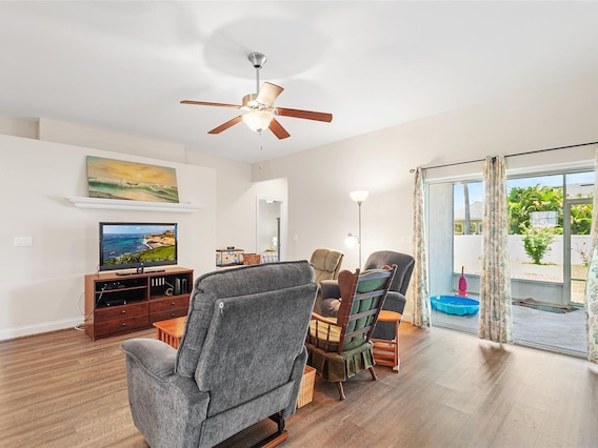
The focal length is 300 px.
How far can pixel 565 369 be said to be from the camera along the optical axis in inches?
111

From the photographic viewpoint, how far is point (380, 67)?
286 centimetres

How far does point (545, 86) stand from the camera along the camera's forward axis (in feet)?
10.7

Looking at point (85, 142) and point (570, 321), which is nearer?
point (570, 321)

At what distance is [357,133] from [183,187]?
3.09 meters

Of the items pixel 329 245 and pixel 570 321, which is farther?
pixel 329 245

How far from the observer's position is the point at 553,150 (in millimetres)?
3228

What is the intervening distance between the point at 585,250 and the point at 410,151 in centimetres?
229

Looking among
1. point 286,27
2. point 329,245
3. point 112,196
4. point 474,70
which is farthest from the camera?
point 329,245

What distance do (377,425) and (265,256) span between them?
5.83 meters

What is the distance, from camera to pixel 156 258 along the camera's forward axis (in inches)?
177

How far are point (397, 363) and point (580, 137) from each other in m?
2.97

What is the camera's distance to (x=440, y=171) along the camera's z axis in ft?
13.3

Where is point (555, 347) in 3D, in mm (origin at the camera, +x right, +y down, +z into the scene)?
(2767, 1334, 3236)

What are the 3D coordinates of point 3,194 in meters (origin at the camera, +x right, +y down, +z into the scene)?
(-3.57, -0.36, 3.65)

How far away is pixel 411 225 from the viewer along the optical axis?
4322mm

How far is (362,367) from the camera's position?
8.22ft

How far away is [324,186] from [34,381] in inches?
178

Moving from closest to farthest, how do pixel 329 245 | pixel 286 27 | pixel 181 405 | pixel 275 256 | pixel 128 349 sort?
pixel 181 405, pixel 128 349, pixel 286 27, pixel 329 245, pixel 275 256

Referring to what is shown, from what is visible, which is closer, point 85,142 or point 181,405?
point 181,405

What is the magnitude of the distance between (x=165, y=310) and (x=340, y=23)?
13.1ft

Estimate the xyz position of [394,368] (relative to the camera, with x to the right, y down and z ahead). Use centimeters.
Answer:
(89, 134, 279)

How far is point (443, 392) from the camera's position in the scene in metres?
2.42
